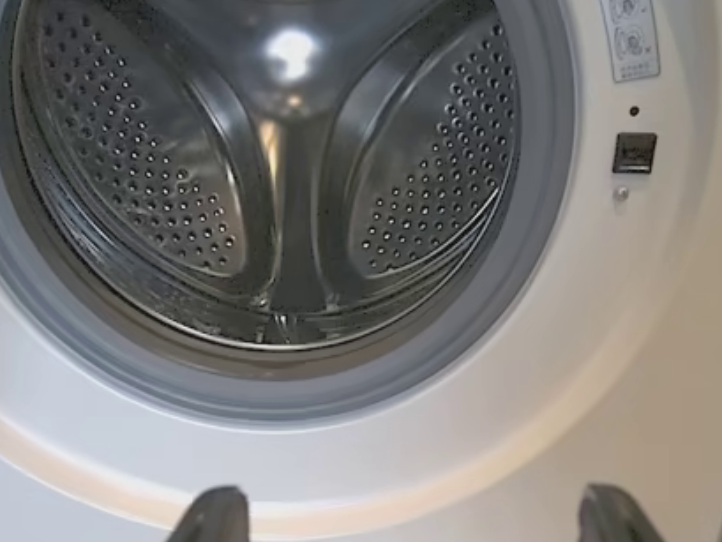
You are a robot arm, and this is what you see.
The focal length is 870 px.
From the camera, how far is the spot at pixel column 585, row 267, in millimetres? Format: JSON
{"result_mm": 480}
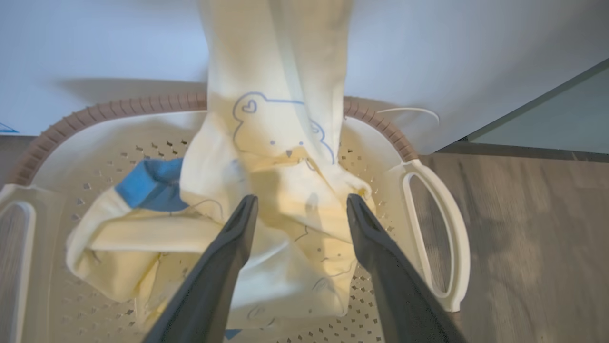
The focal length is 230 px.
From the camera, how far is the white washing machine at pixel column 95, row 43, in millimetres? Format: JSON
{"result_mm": 138}
